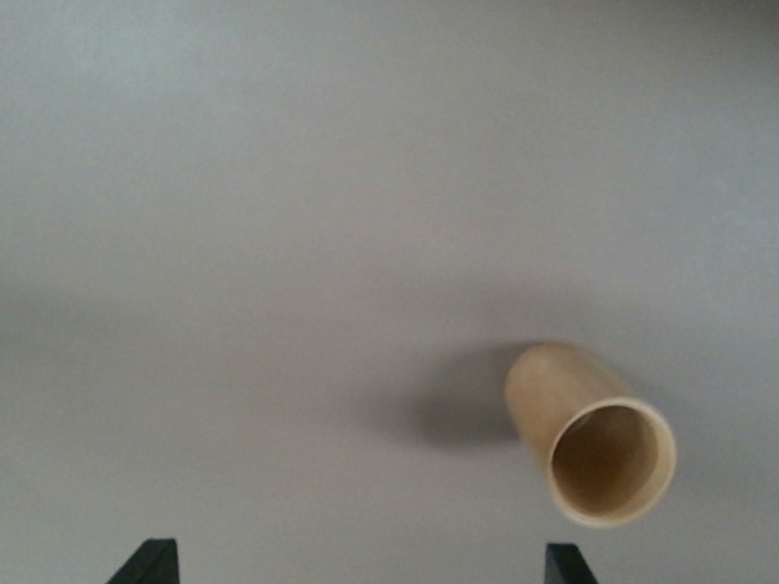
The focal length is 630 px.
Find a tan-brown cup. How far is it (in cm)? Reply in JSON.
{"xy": [557, 403], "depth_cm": 38.6}
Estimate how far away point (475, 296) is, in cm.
46.6
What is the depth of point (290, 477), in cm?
49.9
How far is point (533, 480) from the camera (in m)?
0.508
